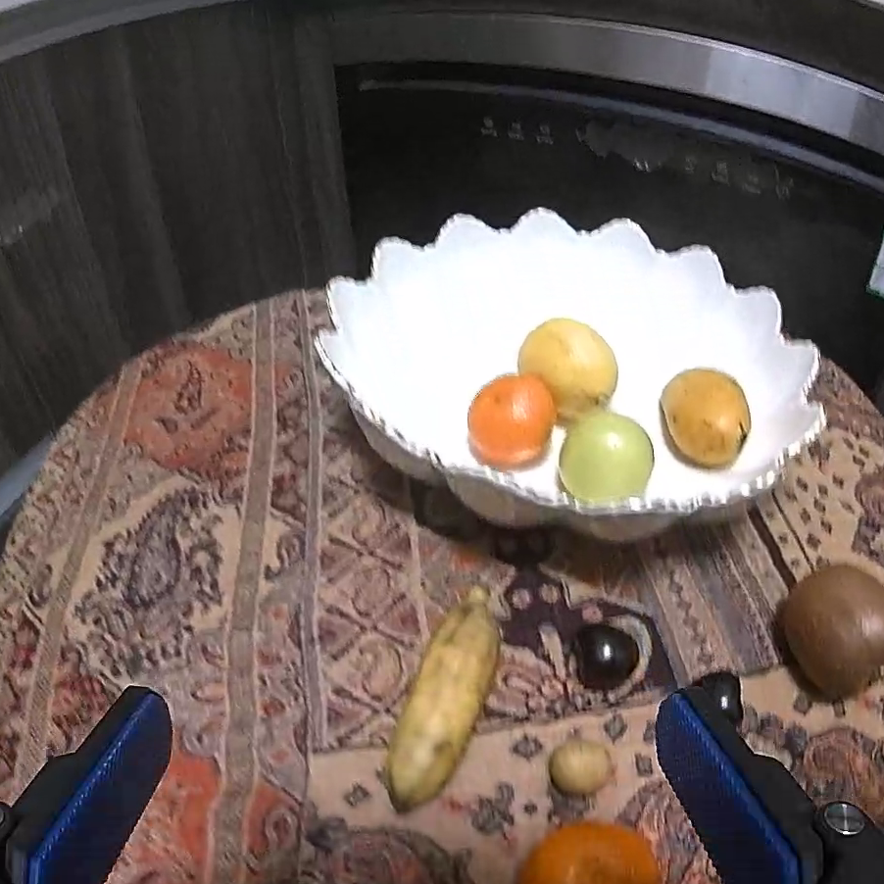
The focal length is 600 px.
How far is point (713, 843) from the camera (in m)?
0.08
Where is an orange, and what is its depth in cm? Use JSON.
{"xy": [587, 880], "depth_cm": 15.9}
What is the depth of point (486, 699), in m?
0.24
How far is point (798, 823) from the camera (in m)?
0.06
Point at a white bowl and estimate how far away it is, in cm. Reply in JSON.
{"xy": [437, 330], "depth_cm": 38.0}
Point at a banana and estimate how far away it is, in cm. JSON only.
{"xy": [444, 713], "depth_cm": 21.5}
